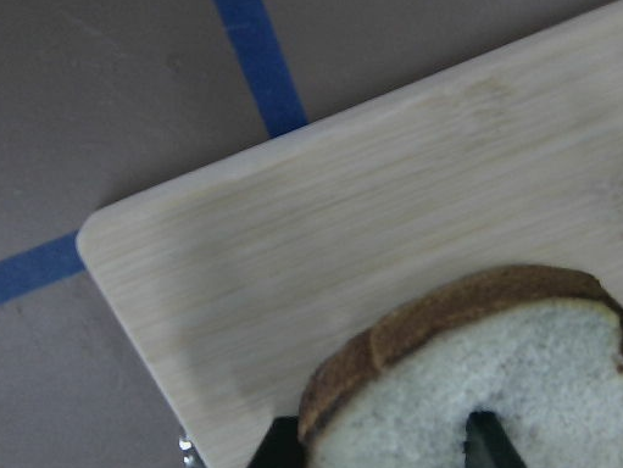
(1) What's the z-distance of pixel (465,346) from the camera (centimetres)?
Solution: 12.8 cm
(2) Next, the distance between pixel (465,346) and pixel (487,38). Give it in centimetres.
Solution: 7.3 cm
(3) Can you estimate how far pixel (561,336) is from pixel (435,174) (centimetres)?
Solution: 4.8 cm
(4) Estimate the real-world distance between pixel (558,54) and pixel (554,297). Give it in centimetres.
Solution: 5.4 cm
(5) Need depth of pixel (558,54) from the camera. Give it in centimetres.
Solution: 12.4 cm
